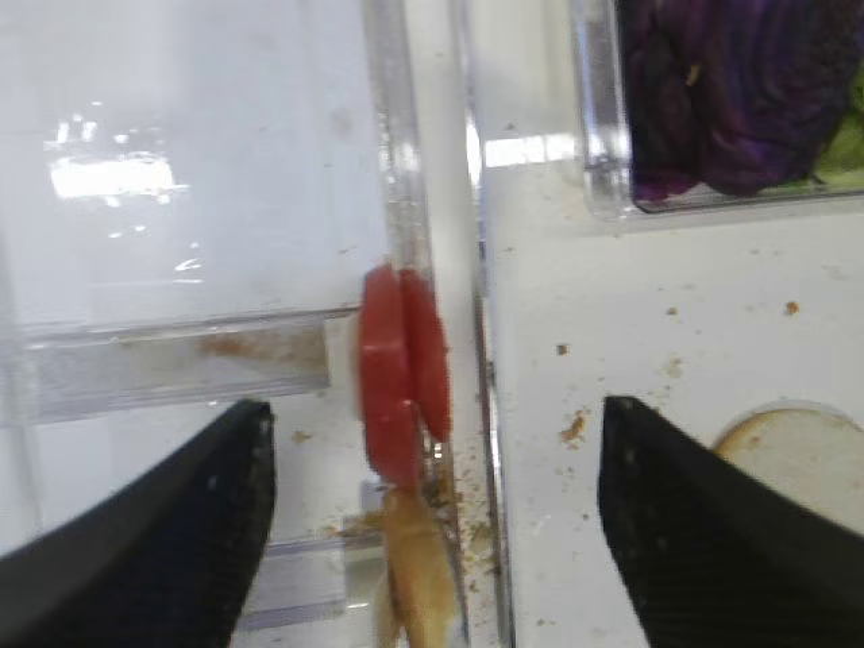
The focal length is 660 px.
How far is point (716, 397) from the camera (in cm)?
30.7
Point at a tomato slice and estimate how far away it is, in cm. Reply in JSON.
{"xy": [424, 331], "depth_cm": 21.6}
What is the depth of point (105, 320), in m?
0.275
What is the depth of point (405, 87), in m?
0.281
